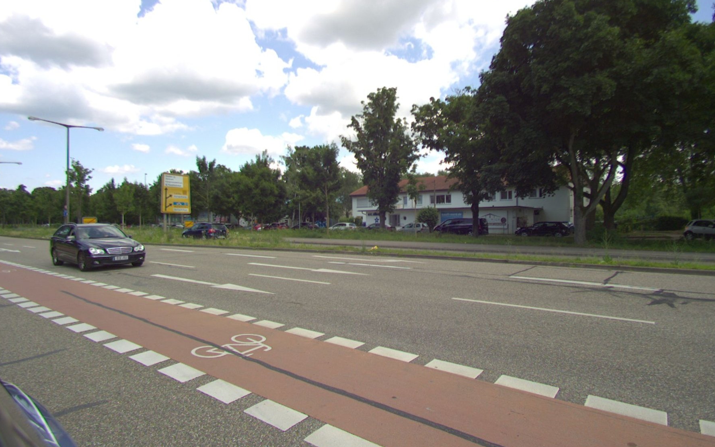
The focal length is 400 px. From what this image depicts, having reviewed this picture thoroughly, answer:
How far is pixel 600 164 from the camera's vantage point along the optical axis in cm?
3894

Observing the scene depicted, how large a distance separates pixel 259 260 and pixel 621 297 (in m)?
11.3

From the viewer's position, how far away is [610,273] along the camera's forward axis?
1022cm

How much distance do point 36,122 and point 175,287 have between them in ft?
117

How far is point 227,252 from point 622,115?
20231 millimetres

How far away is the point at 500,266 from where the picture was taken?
12.0m

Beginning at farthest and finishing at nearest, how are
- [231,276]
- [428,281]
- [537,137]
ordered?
1. [537,137]
2. [231,276]
3. [428,281]

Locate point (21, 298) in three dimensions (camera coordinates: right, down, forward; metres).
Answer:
(-6.65, 1.44, 7.97)

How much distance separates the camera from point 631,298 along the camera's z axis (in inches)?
275

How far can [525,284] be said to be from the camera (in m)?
8.61

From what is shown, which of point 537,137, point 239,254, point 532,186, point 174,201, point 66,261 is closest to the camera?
point 66,261

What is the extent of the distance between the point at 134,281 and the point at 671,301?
37.5 feet

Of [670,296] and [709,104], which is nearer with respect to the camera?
[670,296]

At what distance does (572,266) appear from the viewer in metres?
11.5

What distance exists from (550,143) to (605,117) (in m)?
3.11

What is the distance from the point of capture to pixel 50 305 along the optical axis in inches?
287

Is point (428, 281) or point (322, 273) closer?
point (428, 281)

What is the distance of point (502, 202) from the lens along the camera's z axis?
5425cm

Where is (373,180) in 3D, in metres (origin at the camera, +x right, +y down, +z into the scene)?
(1.63, -4.22, 40.39)

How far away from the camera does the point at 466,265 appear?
12416 mm

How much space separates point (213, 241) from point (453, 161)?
2306 centimetres

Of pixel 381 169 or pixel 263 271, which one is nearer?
pixel 263 271

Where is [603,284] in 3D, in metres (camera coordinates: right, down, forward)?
(5.18, 1.25, 8.47)
